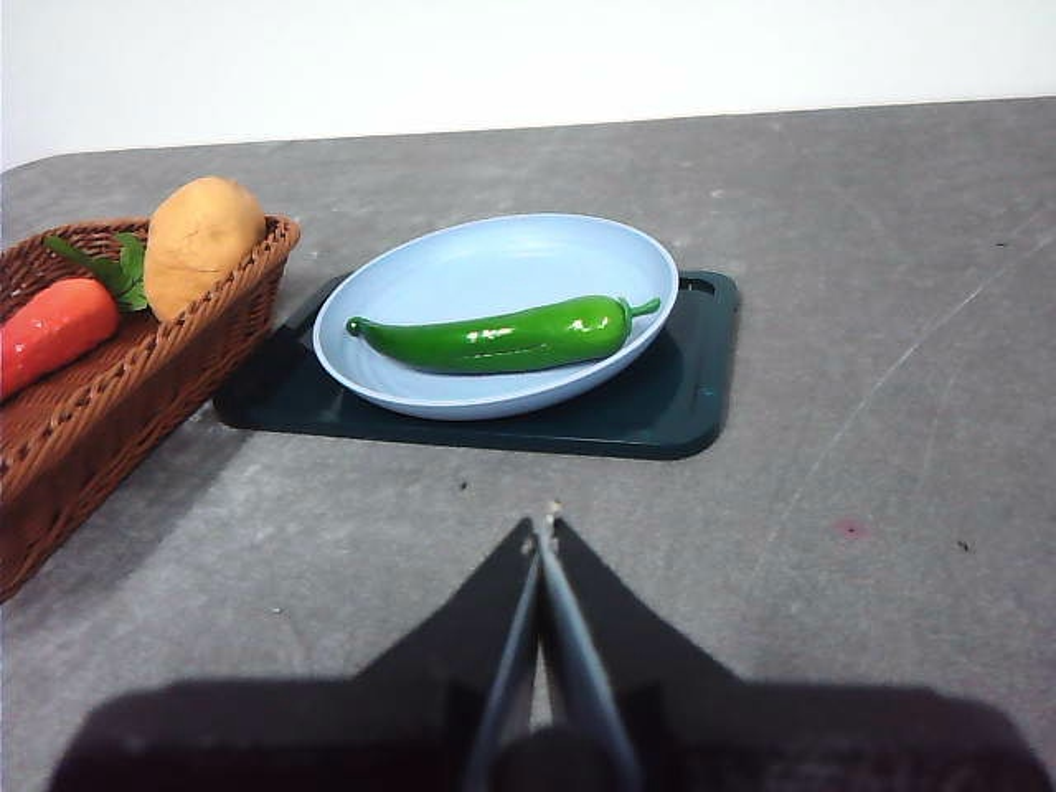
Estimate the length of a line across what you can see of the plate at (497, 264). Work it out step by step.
Real span ≈ 18.9 cm
Opposite edges: (315, 353), (678, 281)
Span in pixels = √((678 - 315)² + (353 - 281)²) = 370 px
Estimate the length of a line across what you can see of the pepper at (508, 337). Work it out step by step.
Real span ≈ 13.3 cm
Opposite edges: (377, 350), (630, 326)
Span in pixels = √((630 - 377)² + (350 - 326)²) = 254 px
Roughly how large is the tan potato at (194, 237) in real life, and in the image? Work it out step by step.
Real span ≈ 7.5 cm
Opposite edges: (144, 279), (250, 191)
Span in pixels = √((250 - 144)² + (279 - 191)²) = 138 px
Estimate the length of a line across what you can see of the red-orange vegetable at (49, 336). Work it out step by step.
Real span ≈ 3.9 cm
Opposite edges: (29, 302), (66, 364)
Span in pixels = √((66 - 29)² + (364 - 302)²) = 72 px
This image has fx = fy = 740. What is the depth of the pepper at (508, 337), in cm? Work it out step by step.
Distance from the camera = focal length × real span / span in pixels = 740 × 13.3 / 254 = 38.7 cm
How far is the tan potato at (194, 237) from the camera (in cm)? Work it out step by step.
Distance from the camera = focal length × real span / span in pixels = 740 × 7.5 / 138 = 40.2 cm
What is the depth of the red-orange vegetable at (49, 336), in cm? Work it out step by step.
Distance from the camera = focal length × real span / span in pixels = 740 × 3.9 / 72 = 40.1 cm
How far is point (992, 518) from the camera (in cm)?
27.4
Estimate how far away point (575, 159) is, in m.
0.656
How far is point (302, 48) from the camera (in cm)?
75.5
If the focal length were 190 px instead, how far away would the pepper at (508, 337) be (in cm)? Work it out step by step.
Distance from the camera = focal length × real span / span in pixels = 190 × 13.3 / 254 = 9.9 cm
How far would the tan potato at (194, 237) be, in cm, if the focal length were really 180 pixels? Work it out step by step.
Distance from the camera = focal length × real span / span in pixels = 180 × 7.5 / 138 = 9.8 cm
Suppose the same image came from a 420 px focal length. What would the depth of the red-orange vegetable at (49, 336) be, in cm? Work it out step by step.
Distance from the camera = focal length × real span / span in pixels = 420 × 3.9 / 72 = 22.8 cm
